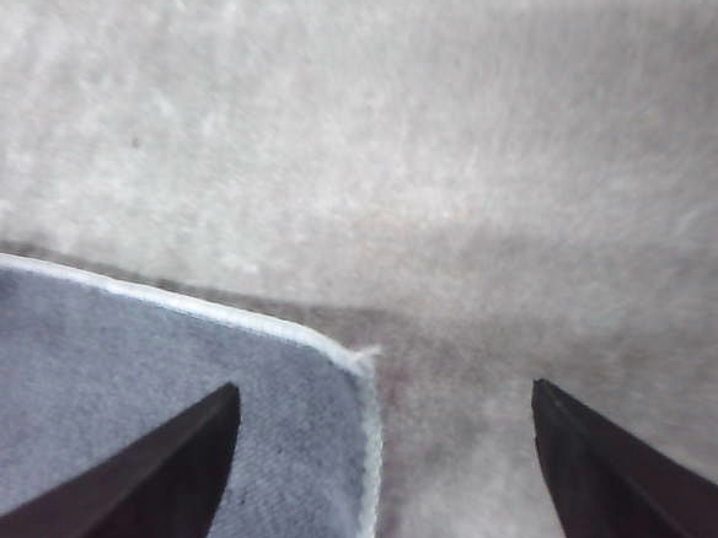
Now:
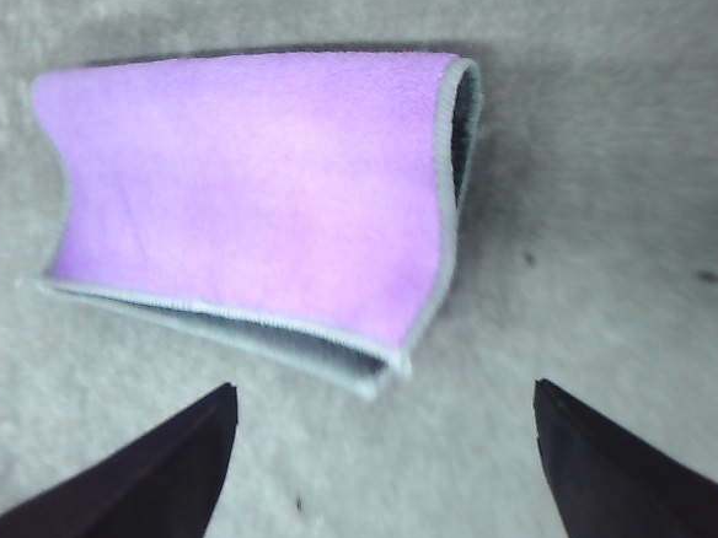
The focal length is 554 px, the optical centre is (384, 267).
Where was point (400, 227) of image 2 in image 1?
out of view
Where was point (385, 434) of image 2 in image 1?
out of view
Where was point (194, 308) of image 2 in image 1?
out of view
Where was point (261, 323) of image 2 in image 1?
out of view
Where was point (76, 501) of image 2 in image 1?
on the gripper
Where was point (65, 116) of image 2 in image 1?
out of view
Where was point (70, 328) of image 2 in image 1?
out of view
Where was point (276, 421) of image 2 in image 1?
out of view
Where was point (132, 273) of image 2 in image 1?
out of view
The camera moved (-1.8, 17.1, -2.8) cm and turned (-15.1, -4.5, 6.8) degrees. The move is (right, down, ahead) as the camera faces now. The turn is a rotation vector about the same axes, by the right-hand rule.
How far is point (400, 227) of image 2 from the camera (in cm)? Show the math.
Same point in image 1: out of view, so can't triangulate
Depth: about 20.1 cm
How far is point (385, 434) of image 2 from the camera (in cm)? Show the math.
Same point in image 1: out of view, so can't triangulate
Depth: about 22.5 cm
